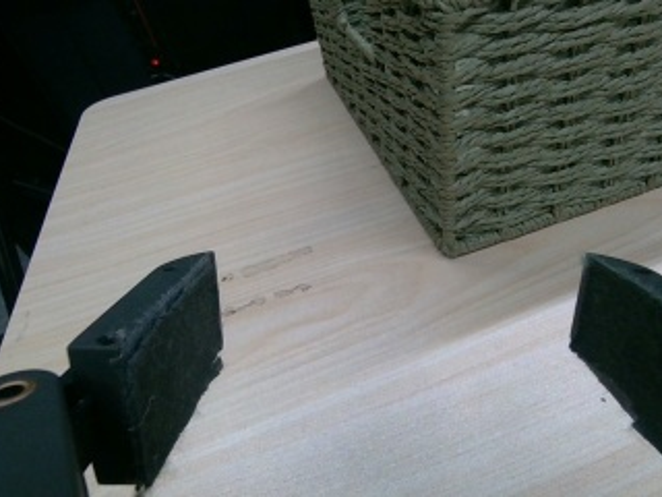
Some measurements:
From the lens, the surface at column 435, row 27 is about 161 millimetres away.
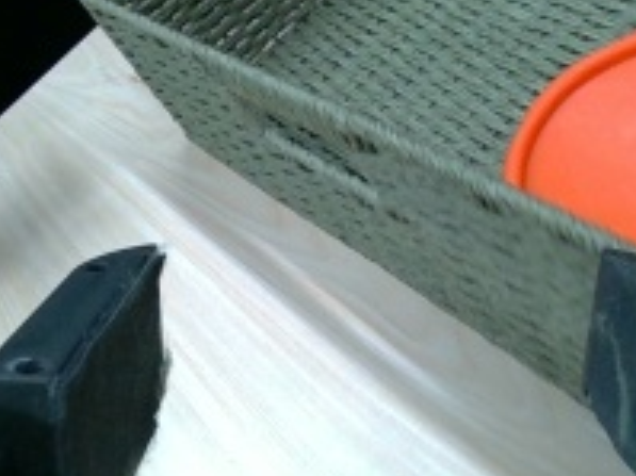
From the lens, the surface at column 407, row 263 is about 301 millimetres away.
